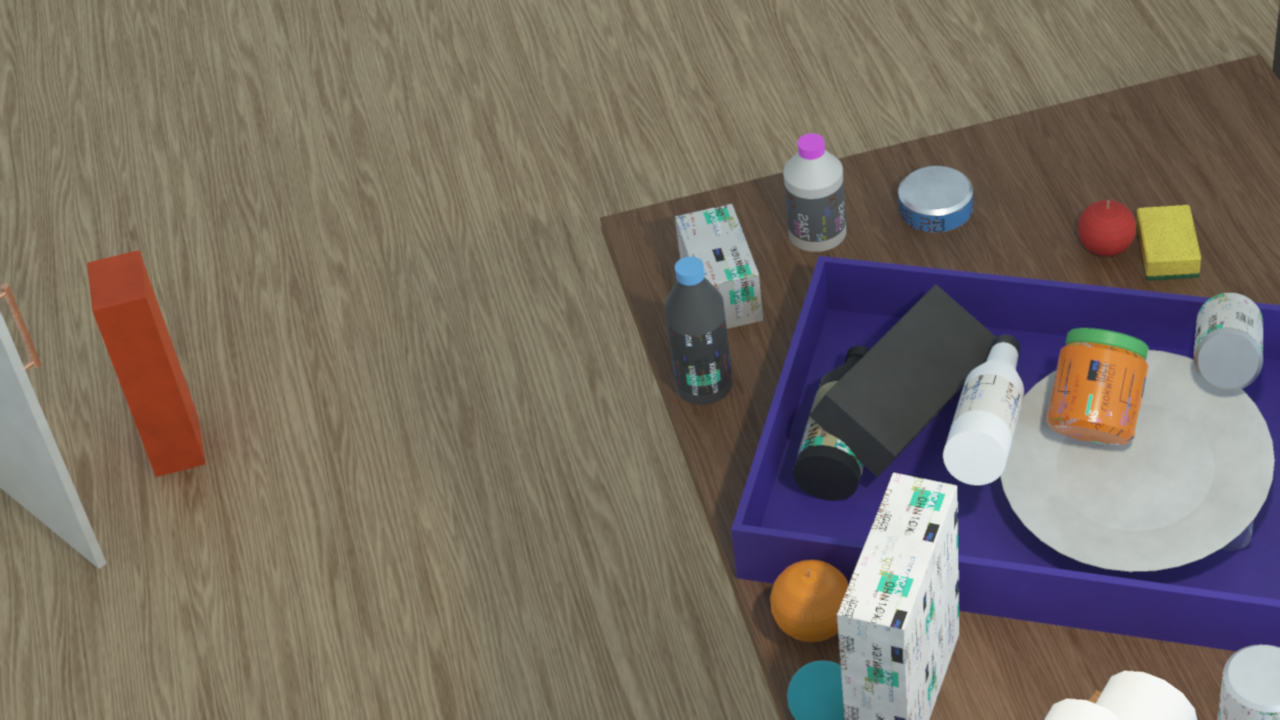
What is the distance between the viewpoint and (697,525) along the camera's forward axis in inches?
132.44

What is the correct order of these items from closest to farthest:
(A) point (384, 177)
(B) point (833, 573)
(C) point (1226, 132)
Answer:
(B) point (833, 573) < (C) point (1226, 132) < (A) point (384, 177)

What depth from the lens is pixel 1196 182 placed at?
103.98 inches

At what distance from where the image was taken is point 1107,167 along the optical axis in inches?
105.35

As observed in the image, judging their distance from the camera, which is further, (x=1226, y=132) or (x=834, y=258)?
(x=1226, y=132)

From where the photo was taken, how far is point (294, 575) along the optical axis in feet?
11.087

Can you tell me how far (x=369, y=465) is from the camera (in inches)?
138.62

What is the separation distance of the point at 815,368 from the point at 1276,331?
0.486 m

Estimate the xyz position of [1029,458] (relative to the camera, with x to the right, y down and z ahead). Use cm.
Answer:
(39.2, 9.9, 230.7)

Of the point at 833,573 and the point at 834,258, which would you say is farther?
the point at 834,258

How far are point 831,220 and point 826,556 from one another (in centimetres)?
50.5

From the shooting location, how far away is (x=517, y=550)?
3.367 meters

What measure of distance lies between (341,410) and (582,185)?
0.621 m

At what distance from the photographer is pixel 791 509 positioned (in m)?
2.353

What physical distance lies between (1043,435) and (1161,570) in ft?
0.598

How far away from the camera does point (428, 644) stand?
128.37 inches

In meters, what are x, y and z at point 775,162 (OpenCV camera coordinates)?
(0.232, -0.338, 3.923)
